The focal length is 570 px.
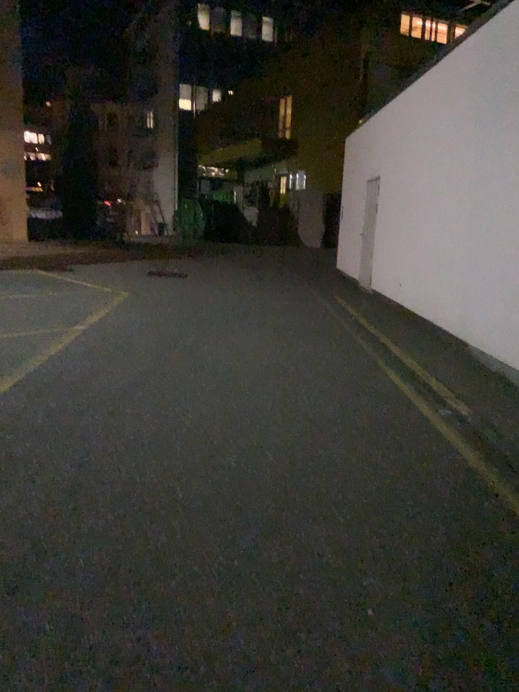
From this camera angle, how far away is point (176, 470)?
10.5ft

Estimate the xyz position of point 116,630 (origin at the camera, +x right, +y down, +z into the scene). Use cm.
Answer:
(-49, 100, 197)

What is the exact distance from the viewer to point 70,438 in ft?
11.7

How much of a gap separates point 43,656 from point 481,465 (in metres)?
2.74

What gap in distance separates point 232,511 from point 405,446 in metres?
1.48

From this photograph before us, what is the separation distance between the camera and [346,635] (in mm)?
2016

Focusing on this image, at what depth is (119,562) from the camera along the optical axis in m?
2.34

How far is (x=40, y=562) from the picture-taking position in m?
2.31

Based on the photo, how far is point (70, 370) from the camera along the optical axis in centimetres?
492

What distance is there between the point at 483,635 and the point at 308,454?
5.27 ft

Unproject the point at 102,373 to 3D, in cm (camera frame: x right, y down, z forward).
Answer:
(-133, 30, 491)

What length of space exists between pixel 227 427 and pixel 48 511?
1.45 m

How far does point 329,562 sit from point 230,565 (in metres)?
0.43

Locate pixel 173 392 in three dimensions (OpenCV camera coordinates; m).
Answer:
(-0.68, 0.43, 4.58)

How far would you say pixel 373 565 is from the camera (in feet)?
7.99

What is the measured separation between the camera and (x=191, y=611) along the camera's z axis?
2086mm

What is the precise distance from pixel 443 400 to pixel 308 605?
291 centimetres

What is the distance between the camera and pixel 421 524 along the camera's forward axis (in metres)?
2.80
